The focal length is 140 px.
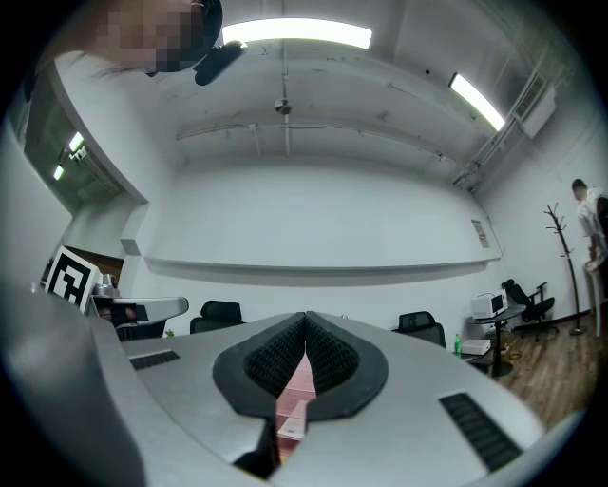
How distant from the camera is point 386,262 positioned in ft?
4.315

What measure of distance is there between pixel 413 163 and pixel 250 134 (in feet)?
8.650

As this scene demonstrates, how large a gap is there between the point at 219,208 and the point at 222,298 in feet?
3.197

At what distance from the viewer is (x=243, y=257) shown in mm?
1268

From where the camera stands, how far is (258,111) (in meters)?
1.518

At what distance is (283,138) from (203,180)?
125.9 cm

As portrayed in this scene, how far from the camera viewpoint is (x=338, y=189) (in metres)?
1.675

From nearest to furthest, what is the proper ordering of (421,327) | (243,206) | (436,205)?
1. (421,327)
2. (243,206)
3. (436,205)

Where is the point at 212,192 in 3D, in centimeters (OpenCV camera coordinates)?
(-116.3, -63.0, 158.5)

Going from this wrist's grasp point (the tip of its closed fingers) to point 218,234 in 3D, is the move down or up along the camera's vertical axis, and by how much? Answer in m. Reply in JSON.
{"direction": "up", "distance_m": 0.134}

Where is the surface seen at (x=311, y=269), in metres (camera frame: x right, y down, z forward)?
(0.064, 0.252, 1.307)

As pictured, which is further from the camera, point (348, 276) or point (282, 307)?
point (348, 276)

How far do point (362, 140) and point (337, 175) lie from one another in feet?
2.264

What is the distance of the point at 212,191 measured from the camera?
1592 millimetres

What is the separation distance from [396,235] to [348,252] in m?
0.653

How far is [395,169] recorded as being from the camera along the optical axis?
197.9cm

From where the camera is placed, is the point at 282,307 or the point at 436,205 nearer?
the point at 282,307

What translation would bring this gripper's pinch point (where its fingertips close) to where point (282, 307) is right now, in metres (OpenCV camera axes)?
(-0.190, 0.545, 1.131)

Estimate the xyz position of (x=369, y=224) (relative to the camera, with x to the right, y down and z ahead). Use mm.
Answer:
(710, -190, 1486)

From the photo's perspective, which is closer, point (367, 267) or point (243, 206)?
point (367, 267)

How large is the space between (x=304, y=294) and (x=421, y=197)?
2.166 metres

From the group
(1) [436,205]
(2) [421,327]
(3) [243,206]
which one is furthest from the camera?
(1) [436,205]

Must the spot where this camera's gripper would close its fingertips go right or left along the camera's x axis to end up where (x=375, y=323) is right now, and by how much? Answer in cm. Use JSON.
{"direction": "right", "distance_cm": 69.9}

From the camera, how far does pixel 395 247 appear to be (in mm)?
1389

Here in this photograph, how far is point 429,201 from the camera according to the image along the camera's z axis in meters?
1.753

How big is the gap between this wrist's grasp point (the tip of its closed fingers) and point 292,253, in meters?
1.207

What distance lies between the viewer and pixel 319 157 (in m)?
1.944
